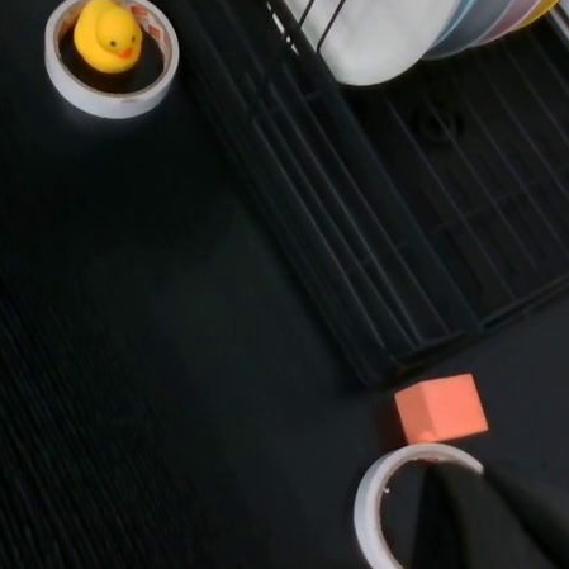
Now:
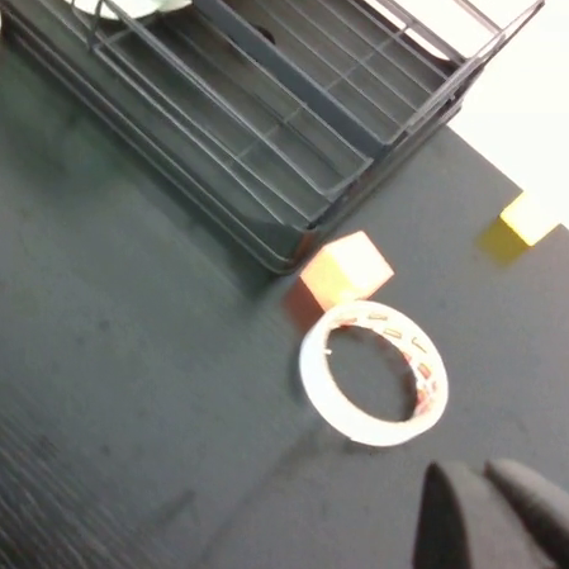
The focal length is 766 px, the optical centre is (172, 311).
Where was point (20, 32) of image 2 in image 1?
[195, 78]
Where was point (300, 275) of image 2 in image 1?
[395, 395]
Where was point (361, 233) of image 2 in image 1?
[466, 375]
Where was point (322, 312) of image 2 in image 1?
[403, 443]
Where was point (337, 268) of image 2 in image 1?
[426, 406]
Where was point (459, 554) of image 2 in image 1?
on the gripper
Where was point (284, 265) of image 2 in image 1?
[378, 382]
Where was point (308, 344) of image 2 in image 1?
[374, 472]
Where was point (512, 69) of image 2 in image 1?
out of view
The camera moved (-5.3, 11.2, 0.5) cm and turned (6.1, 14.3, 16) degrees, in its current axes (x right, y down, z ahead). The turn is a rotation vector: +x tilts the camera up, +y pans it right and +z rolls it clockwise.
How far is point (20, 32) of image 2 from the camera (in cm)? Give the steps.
Match in image 1: (195, 78)
Lens distortion: small
Corrected for the turn = (195, 78) rotated by (-6.1, -14.3, -16) degrees = (-50, 187)
Parallax in y = 187 - 32 = 155 px
Pixels from centre = 187 - 311 = -124 px
Depth = (focal length * move down - pixels from centre * move ahead) / parallax = (766 * 11.2 - (-124) * 0.5) / 155 = (8579.2 - (-62)) / 155 = 8641.2 / 155 = 55.7 cm
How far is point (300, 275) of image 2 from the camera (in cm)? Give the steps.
Match in image 1: (395, 395)
Lens distortion: small
Corrected for the turn = (395, 395) rotated by (-6.1, -14.3, -16) degrees = (227, 435)
Parallax in y = 435 - 275 = 160 px
Pixels from centre = 435 - 311 = 124 px
Depth = (focal length * move down - pixels from centre * move ahead) / parallax = (766 * 11.2 - 124 * 0.5) / 160 = (8579.2 - 62) / 160 = 8517.2 / 160 = 53.2 cm
